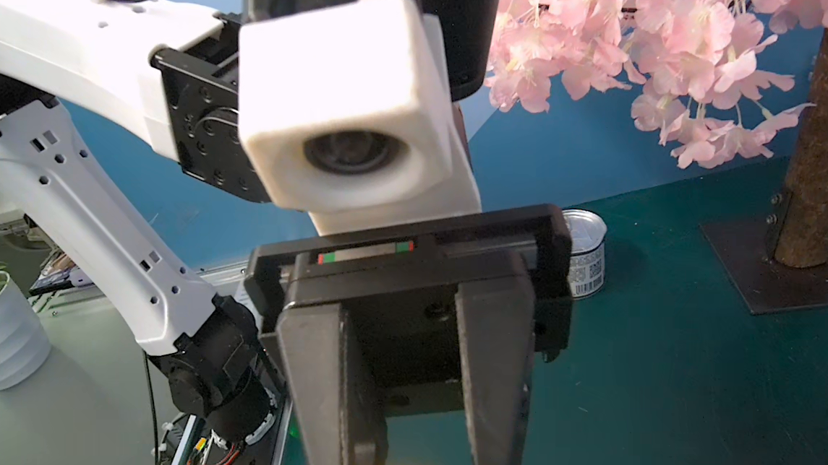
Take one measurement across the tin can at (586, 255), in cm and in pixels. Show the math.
Physical size ≈ 9.2 cm
Edges: (584, 210), (589, 295)
Apparent size = sqrt((589 - 584)^2 + (295 - 210)^2) = 85 px
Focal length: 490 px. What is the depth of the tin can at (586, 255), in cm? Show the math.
Depth = focal length * physical size / apparent size = 490 * 9.2 / 85 = 53.0 cm
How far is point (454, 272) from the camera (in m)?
0.15
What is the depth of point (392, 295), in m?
0.15
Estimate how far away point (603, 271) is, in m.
0.54
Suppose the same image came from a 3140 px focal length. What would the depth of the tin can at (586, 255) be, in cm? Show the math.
Depth = focal length * physical size / apparent size = 3140 * 9.2 / 85 = 339.9 cm
